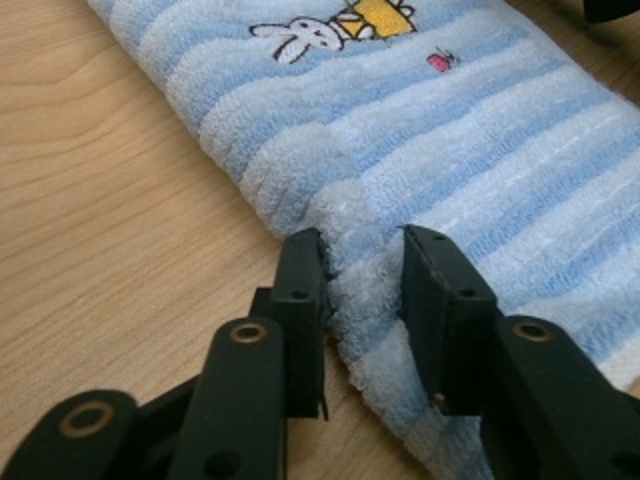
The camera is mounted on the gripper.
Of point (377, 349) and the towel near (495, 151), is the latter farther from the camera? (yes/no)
yes

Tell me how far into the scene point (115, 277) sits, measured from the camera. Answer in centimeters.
10.9 cm

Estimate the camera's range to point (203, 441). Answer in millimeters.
50 mm

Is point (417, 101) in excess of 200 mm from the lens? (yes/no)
no

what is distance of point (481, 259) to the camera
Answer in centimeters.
9.9 cm

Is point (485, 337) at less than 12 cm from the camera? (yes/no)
yes

